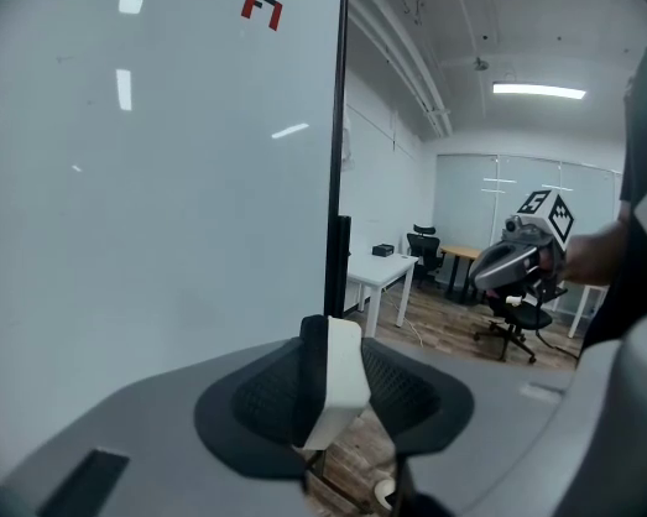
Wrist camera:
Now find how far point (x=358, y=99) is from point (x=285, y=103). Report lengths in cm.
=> Around 200.6cm.
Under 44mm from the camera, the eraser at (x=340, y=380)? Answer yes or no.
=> No.
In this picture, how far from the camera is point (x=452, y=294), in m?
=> Around 2.672m.
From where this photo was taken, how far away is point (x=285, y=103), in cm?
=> Around 16.4cm.
